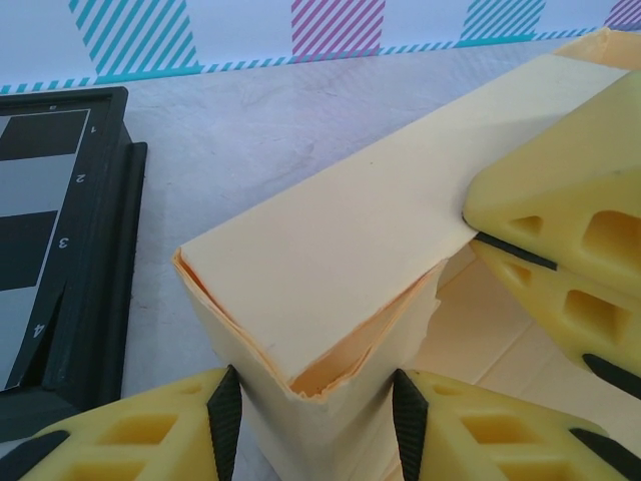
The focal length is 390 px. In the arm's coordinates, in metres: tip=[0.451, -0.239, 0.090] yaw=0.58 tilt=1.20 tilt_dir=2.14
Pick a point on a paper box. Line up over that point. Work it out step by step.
Paper box: at (341, 251)
Spot straight below the gripper: (318, 390)
Gap right in the image ≈ 0.004 m
Gap up in the image ≈ 0.017 m
Image right, in the arm's axes = (cos(yaw), sin(yaw)) = (cos(0.58), sin(0.58)) = (0.836, 0.548)
Image up, in the arm's axes = (-sin(yaw), cos(yaw)) = (-0.548, 0.836)
Move = gap right × image right + gap up × image up = 0.004 × (0.836, 0.548) + 0.017 × (-0.548, 0.836) = (-0.006, 0.016) m
New position = tip + move = (0.451, -0.239) + (-0.006, 0.016) = (0.445, -0.223) m
Distance to move = √((-0.006)² + 0.016²) = 0.017 m
Lined up before moving (within 0.02 m)? 0.017 < 0.02, so yes
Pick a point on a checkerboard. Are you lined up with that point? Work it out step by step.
Checkerboard: at (50, 241)
Spot straight below the gripper: (318, 390)
Gap right in the image ≈ -0.106 m
Gap up in the image ≈ 0.070 m
Image right, in the arm's axes = (cos(yaw), sin(yaw)) = (cos(0.58), sin(0.58)) = (0.836, 0.548)
Image up, in the arm's axes = (-sin(yaw), cos(yaw)) = (-0.548, 0.836)
Move = gap right × image right + gap up × image up = -0.106 × (0.836, 0.548) + 0.070 × (-0.548, 0.836) = (-0.127, 0.000) m
New position = tip + move = (0.451, -0.239) + (-0.127, 0.000) = (0.324, -0.239) m
Distance to move = √((-0.127)² + 0.000²) = 0.127 m
Lined up (within 0.02 m)? 0.127 ≥ 0.02, so no
